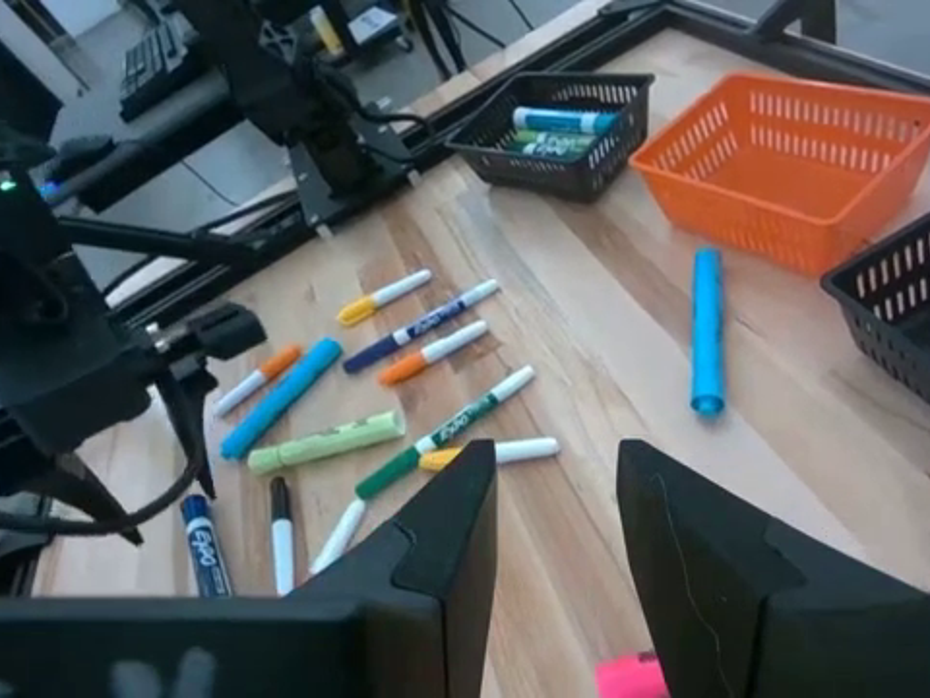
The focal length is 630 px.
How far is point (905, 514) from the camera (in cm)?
27.5
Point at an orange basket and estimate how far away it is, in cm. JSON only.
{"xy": [779, 171], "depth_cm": 44.1}
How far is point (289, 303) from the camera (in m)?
0.59
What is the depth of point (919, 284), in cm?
32.1
